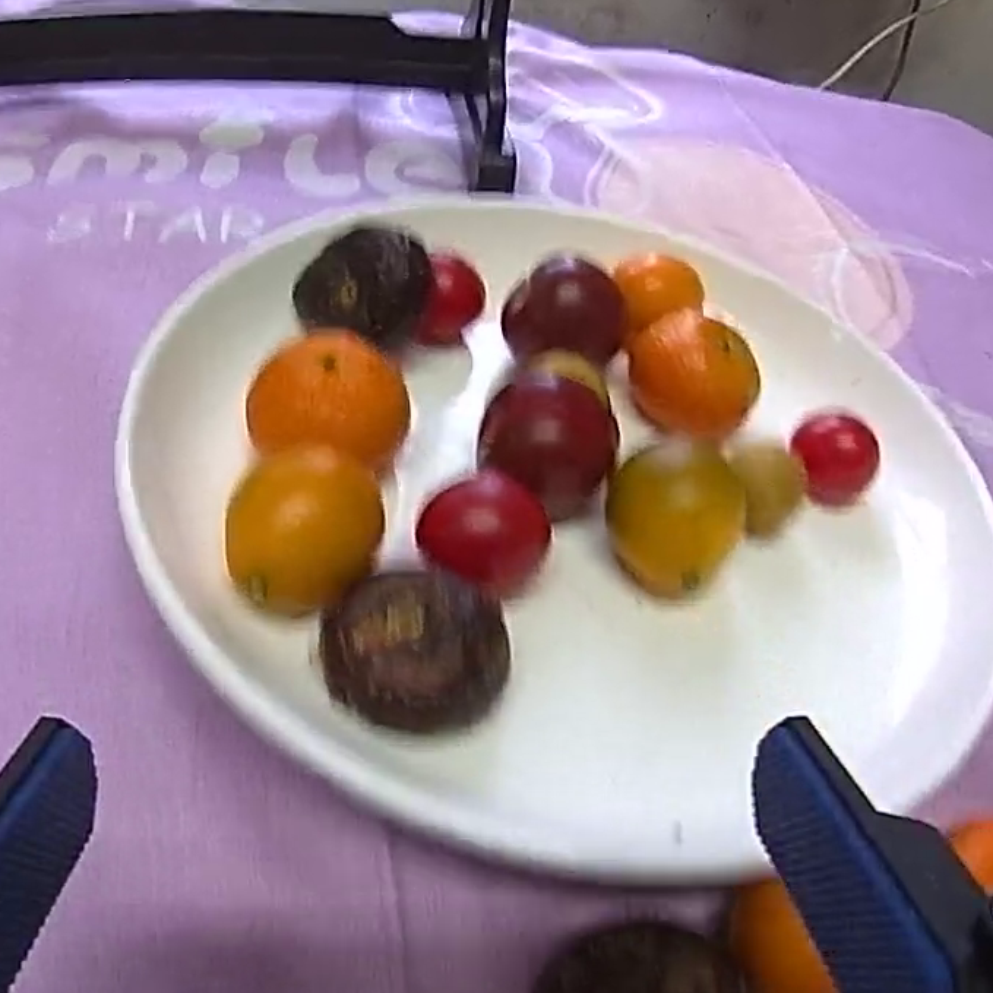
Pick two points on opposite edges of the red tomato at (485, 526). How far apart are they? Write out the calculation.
Actual size: about 3.1 cm
Opposite edges: (429, 501), (544, 553)
Size in the image = sqrt((544 - 429)^2 + (553 - 501)^2) = 126 px
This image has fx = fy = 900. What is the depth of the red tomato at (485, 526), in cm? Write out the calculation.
Distance from the camera = focal length * actual size / size in the image = 900 * 3.1 / 126 = 22.1 cm
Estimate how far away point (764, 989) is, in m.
0.154
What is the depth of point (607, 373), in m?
0.302
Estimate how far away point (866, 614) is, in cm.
24.1
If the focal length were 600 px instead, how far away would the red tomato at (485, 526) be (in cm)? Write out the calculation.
Distance from the camera = focal length * actual size / size in the image = 600 * 3.1 / 126 = 14.8 cm
